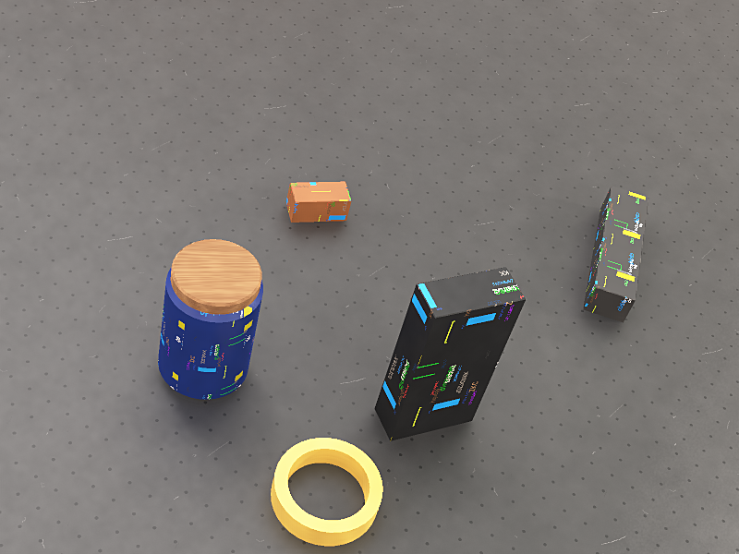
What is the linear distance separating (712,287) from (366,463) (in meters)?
0.524

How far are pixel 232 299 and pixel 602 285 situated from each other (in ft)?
1.489

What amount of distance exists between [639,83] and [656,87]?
0.024m

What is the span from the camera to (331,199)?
131.4cm

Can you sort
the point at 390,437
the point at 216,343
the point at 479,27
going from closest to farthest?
the point at 216,343, the point at 390,437, the point at 479,27

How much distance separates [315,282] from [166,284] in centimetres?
24.0

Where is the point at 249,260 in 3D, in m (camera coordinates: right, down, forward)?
(-0.109, -0.015, 1.081)

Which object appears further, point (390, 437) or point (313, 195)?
point (313, 195)

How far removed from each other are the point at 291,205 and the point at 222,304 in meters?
0.301

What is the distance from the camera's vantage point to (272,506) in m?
1.078

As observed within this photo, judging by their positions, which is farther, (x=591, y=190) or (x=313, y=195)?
(x=591, y=190)

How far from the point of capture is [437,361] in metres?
1.071

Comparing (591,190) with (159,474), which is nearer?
(159,474)

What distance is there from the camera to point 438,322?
102.2 cm

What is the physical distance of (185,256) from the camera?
106.9 centimetres

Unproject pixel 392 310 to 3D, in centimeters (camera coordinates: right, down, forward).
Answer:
(2.4, 3.6, 126.6)

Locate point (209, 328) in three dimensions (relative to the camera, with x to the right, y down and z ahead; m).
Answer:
(-0.143, 0.046, 1.056)

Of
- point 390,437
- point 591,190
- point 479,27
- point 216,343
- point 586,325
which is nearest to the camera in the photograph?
point 216,343

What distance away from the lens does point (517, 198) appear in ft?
4.681

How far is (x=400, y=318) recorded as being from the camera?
126.2 centimetres

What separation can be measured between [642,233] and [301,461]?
20.26 inches

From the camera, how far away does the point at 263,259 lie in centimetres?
128.0

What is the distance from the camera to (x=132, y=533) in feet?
3.388
